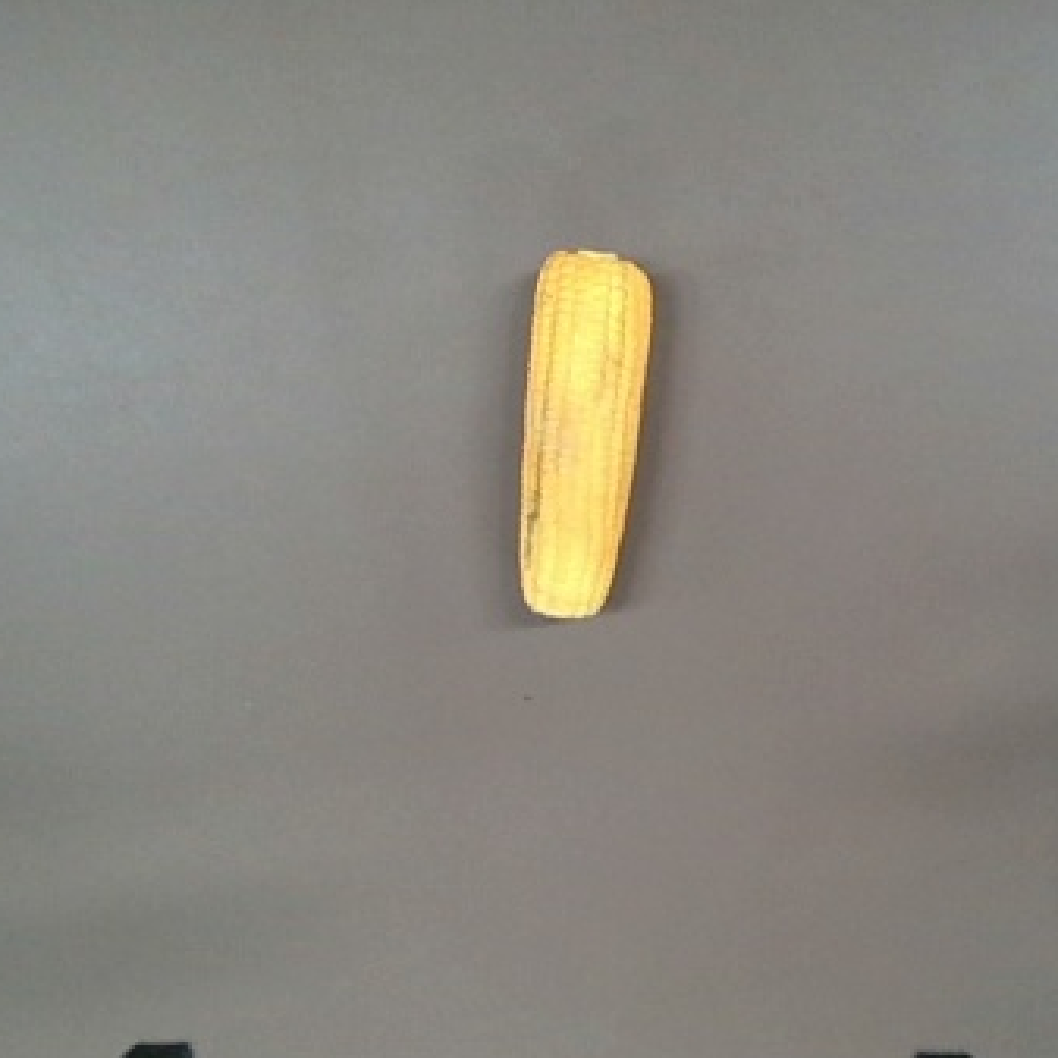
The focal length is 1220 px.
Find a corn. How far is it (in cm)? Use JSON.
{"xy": [585, 434], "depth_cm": 50.8}
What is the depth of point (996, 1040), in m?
0.618
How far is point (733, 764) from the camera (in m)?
0.586
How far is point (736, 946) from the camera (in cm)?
60.6
